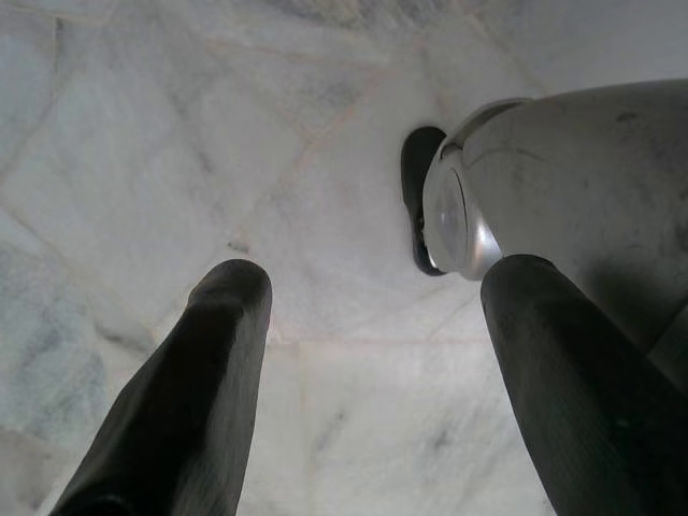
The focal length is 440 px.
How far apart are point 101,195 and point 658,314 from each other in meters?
0.67

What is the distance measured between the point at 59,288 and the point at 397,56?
57.6cm

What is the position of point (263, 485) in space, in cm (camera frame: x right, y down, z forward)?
(-13.1, 35.7, 68.5)

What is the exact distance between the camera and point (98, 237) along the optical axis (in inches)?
24.49

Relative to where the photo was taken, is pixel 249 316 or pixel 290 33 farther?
pixel 290 33

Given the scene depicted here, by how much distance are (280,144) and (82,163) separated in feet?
0.91

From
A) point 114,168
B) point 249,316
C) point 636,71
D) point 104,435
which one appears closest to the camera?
point 104,435

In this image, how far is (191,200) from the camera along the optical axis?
23.68 inches

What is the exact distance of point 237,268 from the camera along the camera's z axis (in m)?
0.10

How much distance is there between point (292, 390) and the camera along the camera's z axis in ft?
2.14

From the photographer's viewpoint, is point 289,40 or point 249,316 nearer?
point 249,316

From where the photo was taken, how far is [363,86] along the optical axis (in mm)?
550

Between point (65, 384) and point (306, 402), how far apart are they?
0.38 meters

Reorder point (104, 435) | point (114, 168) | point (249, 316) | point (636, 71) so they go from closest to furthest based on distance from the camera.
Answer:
point (104, 435) < point (249, 316) < point (636, 71) < point (114, 168)

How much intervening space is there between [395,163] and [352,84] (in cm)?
11.3

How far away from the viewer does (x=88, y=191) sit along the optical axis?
60.8 centimetres

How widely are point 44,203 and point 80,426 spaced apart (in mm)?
349

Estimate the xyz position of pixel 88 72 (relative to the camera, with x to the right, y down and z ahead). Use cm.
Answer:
(-33.8, -24.1, 57.1)

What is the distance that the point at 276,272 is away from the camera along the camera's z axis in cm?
61.5

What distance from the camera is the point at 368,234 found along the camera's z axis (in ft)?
1.95

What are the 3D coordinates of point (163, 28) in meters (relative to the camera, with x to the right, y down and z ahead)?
(-0.234, -0.291, 0.556)

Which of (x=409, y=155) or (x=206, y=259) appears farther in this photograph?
(x=206, y=259)

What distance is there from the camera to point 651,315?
0.09m
